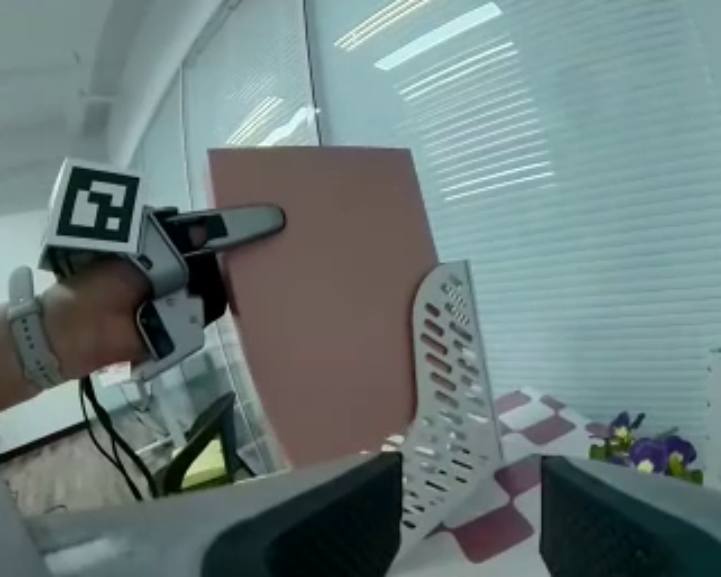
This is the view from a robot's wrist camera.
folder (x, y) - column 326, row 308
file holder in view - Yes.
